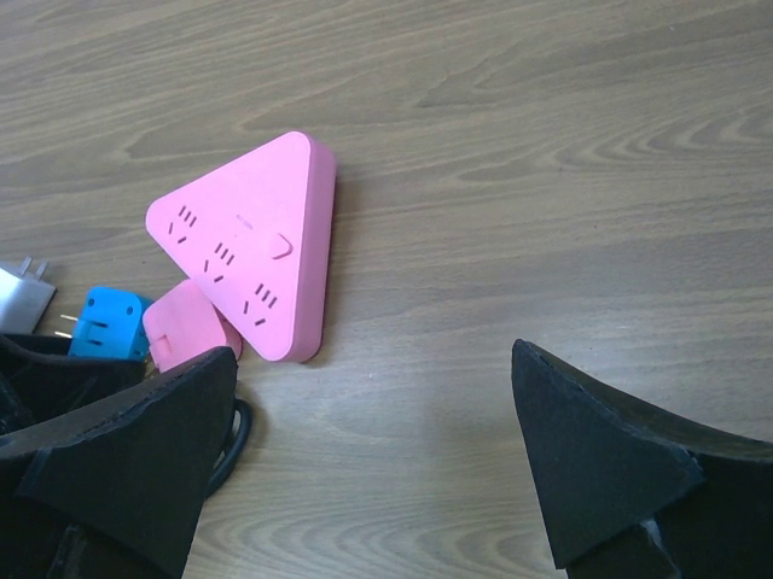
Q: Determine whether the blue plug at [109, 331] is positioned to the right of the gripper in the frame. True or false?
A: False.
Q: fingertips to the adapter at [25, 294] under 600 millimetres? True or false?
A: True.
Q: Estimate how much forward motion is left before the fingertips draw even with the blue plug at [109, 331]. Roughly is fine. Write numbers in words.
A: One hundred seven millimetres.
